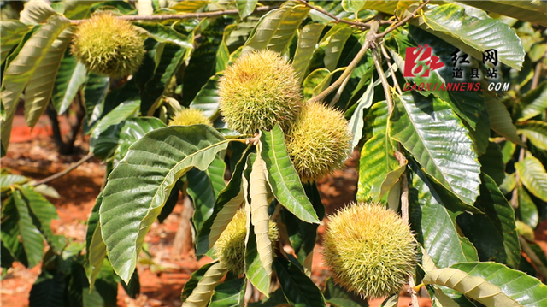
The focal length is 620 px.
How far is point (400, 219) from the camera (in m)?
0.472
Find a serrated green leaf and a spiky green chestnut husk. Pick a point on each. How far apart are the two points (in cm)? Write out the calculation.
Serrated green leaf: pixel (151, 186), depth ≈ 45.3 cm
Spiky green chestnut husk: pixel (369, 250), depth ≈ 45.3 cm
Difference in the image plane ≈ 16.5 cm
Depth difference = 45.3 - 45.3 = 0.0 cm
Distance = √(difference in the image plane² + depth difference²) = √(16.5² + 0.0²) = 16.5 cm
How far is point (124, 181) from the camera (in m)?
0.446
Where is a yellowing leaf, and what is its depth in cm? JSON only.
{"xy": [261, 213], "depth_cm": 42.9}
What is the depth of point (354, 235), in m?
0.461
